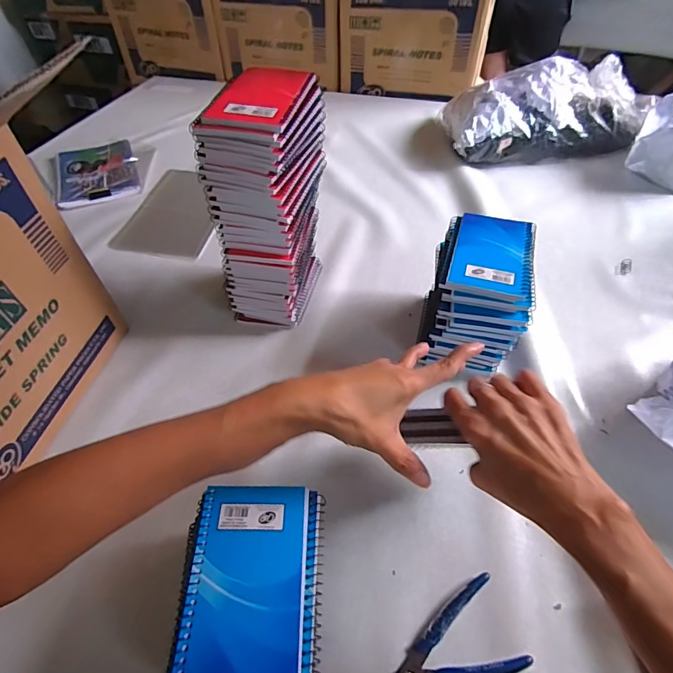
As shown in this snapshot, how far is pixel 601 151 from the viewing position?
0.865 meters

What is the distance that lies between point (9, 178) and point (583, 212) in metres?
0.856

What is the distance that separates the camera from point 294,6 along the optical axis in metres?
1.019

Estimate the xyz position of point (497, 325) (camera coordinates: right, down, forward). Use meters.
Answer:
(0.186, -0.012, 0.479)

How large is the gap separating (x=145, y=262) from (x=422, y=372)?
0.553 m

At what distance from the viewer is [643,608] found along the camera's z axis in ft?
0.785

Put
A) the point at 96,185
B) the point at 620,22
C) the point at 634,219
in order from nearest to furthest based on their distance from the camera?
the point at 634,219 → the point at 96,185 → the point at 620,22

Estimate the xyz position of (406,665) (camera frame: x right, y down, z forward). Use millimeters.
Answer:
(58, 279, 348)

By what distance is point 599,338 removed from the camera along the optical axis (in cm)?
58.1

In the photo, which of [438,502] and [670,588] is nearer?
[670,588]

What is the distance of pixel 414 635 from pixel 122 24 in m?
1.607

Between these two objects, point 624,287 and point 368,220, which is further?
point 368,220

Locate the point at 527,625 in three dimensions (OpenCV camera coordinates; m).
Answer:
(0.168, 0.256, 0.368)

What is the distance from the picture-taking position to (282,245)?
472 mm

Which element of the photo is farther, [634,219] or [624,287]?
[634,219]

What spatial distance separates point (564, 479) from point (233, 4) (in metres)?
1.317

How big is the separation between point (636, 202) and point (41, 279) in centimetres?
95.0

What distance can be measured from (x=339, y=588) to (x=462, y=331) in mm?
308

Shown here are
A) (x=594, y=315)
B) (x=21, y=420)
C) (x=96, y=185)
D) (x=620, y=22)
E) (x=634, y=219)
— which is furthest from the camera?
(x=620, y=22)

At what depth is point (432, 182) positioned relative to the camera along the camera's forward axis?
817mm

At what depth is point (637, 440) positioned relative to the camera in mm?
488

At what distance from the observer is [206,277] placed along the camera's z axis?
26.59 inches

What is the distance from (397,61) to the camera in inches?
41.15
